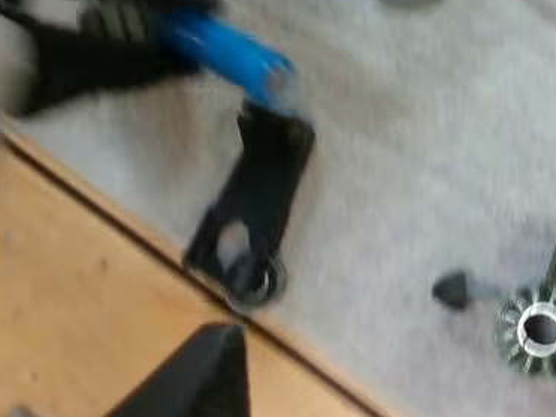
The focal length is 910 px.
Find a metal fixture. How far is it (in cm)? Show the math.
Location: (544, 325)
Edge pixels: (543, 284), (543, 375)
Span in the image = 375 - 284 = 91 px
True span ≈ 3.7 cm
Depth = focal length * true span / span in the image = 910 * 3.7 / 91 = 37.0 cm
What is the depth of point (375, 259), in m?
0.444
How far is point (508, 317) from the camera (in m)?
0.387
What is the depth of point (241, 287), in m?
0.440
